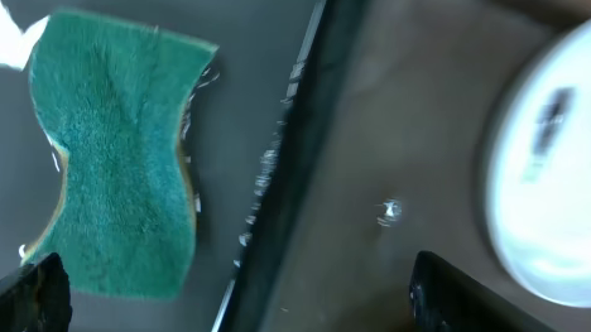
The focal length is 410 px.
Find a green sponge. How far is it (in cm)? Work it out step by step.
Pixel: (115, 70)
Edges: (98, 293), (127, 22)
Size in pixels = sqrt((127 - 98)**2 + (293 - 22)**2) = 273 px
True size ~ 11.7 cm
Depth = focal length * true size / size in pixels = 410 * 11.7 / 273 = 17.6 cm
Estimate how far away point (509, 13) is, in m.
0.23
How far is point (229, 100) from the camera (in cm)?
20.4
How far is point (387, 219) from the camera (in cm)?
23.5
